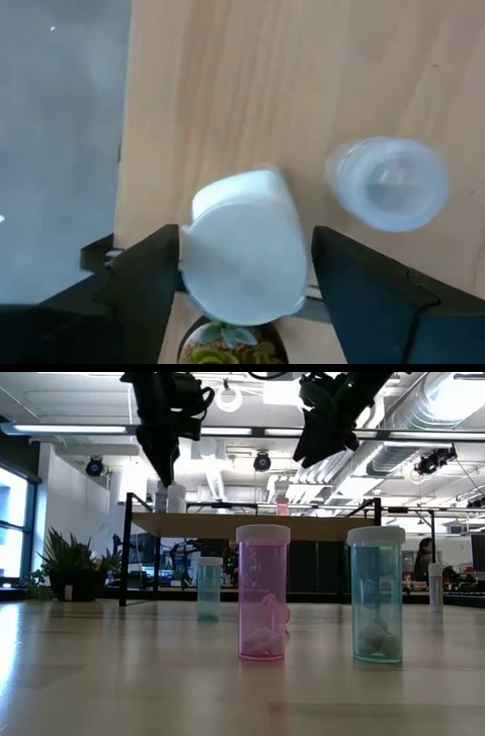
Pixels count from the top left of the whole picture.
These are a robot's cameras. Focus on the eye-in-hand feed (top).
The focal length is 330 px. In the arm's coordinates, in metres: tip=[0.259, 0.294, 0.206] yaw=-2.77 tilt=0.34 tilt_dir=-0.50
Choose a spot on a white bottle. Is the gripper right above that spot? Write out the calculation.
White bottle: at (245, 257)
Spot straight below the gripper: (253, 242)
Gap right in the picture ~ 0.000 m
Gap up in the picture ~ 0.000 m
Picture right, in the arm's axes = (cos(yaw), sin(yaw)) = (cos(-2.77), sin(-2.77)) = (-0.932, -0.363)
Picture up, in the arm's axes = (-sin(yaw), cos(yaw)) = (0.363, -0.932)
Move = gap right * picture right + gap up * picture up = 0.000 * (-0.932, -0.363) + 0.000 * (0.363, -0.932) = (0.000, 0.000) m
Target = tip + move = (0.259, 0.294) + (0.000, 0.000) = (0.259, 0.294) m
Distance to move = sqrt(0.000**2 + 0.000**2) = 0.000 m
Lined up (within 0.02 m)? 0.000 < 0.02, so yes
